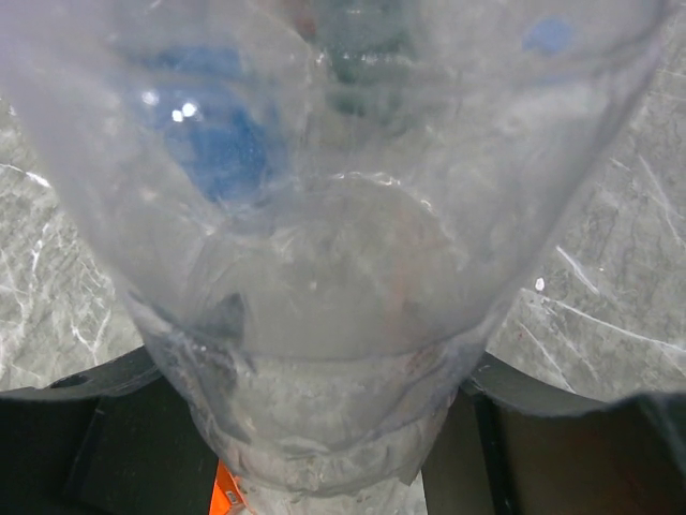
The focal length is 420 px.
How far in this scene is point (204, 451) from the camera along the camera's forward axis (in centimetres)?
11.3

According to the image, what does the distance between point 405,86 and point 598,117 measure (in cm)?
13.7

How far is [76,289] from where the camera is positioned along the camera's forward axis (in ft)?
1.00

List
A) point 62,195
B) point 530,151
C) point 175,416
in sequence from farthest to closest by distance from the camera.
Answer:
point 62,195, point 530,151, point 175,416

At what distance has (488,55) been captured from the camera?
0.31 m

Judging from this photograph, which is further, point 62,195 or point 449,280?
point 62,195

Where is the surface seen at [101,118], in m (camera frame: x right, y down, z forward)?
(-0.182, -0.107, 0.314)

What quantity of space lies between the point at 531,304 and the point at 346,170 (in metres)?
0.15

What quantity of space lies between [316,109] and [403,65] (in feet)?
0.24

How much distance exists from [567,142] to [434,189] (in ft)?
0.32

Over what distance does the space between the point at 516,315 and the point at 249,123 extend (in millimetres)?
216

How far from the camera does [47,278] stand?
0.31 meters

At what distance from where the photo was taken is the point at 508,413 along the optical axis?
6.3 cm

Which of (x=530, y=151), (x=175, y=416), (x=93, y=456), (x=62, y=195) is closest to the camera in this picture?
(x=93, y=456)

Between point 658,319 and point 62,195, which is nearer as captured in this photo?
point 658,319

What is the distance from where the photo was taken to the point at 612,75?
0.30m

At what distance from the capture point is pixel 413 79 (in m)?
0.31

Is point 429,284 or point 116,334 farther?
point 116,334

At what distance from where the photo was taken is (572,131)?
0.29 meters

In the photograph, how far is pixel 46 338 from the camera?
0.29 metres

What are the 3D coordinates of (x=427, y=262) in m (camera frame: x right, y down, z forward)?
(0.054, 0.001, 0.266)

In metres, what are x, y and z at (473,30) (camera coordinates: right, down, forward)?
(0.100, -0.175, 0.317)
